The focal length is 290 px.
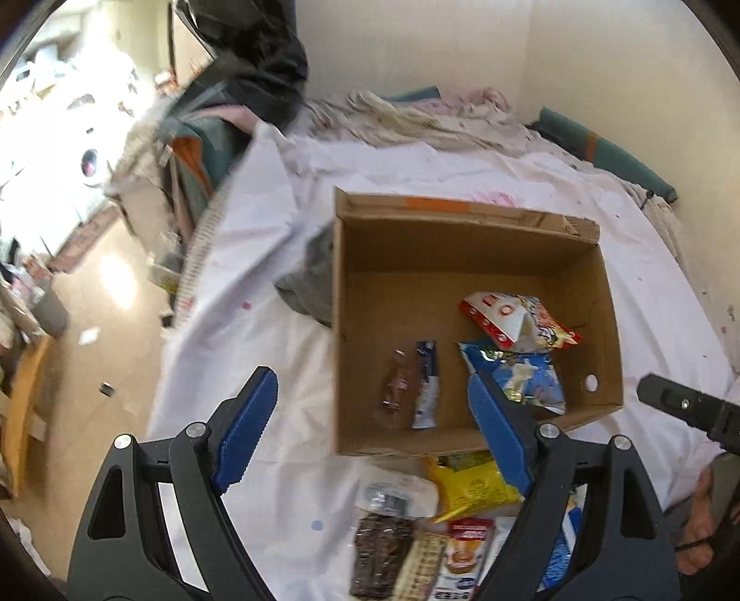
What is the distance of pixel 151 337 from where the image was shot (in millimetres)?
828

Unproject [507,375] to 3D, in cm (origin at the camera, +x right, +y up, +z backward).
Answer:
(12.8, -7.4, -24.0)

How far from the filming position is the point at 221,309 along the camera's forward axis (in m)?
0.321

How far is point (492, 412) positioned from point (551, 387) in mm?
204

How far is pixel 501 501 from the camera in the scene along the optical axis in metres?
0.174

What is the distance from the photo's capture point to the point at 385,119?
912 millimetres

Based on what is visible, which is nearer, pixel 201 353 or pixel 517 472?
pixel 517 472

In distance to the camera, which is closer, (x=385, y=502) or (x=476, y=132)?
(x=385, y=502)

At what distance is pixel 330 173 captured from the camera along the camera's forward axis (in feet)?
1.732

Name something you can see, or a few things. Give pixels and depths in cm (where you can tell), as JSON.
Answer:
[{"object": "blue snack bag", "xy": [522, 375], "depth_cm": 23.0}, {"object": "open cardboard box", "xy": [462, 241], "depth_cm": 25.6}, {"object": "yellow bag", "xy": [471, 485], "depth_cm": 18.0}, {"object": "brown-wrapped snack", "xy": [396, 383], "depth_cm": 27.3}, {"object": "floor", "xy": [93, 323]}]

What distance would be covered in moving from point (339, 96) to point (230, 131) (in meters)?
0.939

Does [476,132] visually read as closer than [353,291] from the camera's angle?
No

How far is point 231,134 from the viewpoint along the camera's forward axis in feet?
1.356

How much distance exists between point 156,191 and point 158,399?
0.583m

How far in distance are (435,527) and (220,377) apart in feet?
0.892

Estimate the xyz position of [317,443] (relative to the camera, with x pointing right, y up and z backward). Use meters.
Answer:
(-0.052, -0.140, -0.243)

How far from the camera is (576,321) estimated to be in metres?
0.276

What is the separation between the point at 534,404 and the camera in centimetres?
22.4
